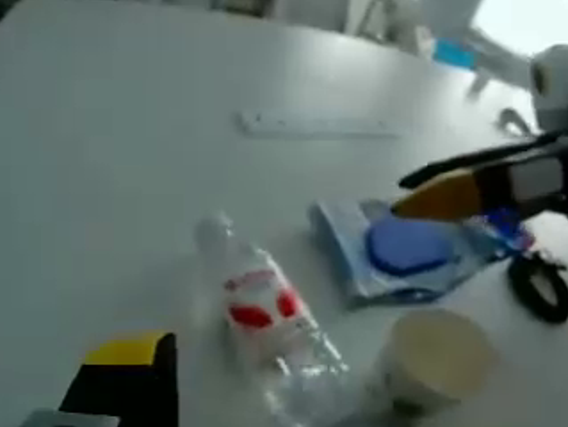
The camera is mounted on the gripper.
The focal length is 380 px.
Input: Camera distance of the red label near (250,315)?
Output: 0.23 m or so.
Input: How far does the white table near (91,130) lie from the point of view of this shot?
Output: The depth is 0.39 m.
Input: Estimate the camera's range to the tipped cream paper cup near (433,360).
Output: I'd say 0.20 m.
Input: What depth does the camera see the blue-and-white crinkled plastic packet near (396,251) at?
Output: About 0.37 m from the camera.
Input: nearer the camera? the spot at pixel (529,278) or the spot at pixel (333,424)
Output: Going with the spot at pixel (333,424).
Input: The white table near (91,130) to the spot at pixel (145,114), how far?
Output: Just about 0.08 m.
Input: In three-dimensional space, how far apart are the blue-and-white crinkled plastic packet near (396,251) and the spot at pixel (202,310)?
Output: That's roughly 0.20 m.
